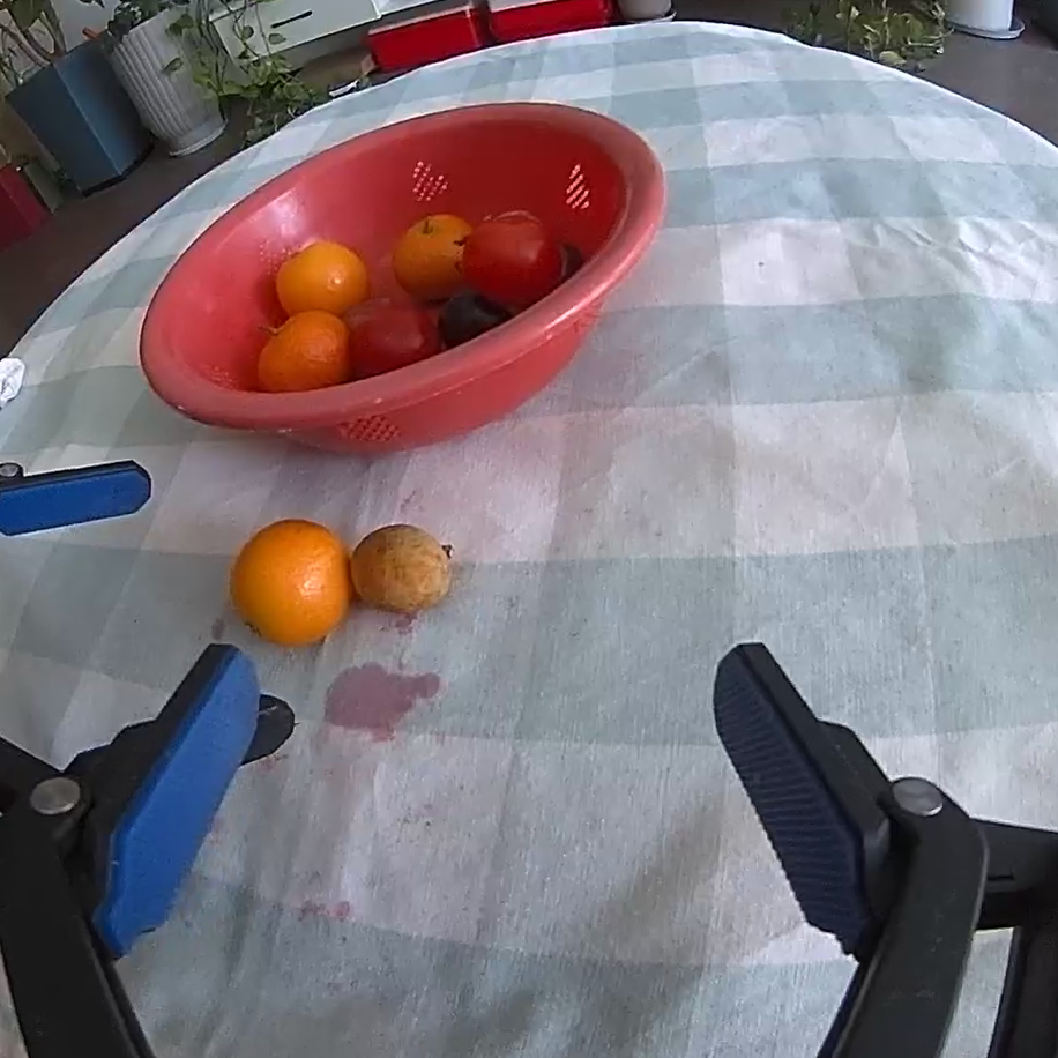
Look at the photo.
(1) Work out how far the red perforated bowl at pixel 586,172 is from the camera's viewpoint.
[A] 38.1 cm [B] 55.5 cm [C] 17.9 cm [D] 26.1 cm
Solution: D
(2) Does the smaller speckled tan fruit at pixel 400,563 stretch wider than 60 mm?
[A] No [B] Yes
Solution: A
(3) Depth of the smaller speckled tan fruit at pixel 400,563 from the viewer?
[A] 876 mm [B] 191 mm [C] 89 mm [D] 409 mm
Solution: B
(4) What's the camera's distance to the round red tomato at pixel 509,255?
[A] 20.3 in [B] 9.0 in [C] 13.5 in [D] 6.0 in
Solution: B
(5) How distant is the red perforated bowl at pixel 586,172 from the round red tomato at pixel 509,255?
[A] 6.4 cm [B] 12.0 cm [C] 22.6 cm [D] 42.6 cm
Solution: A
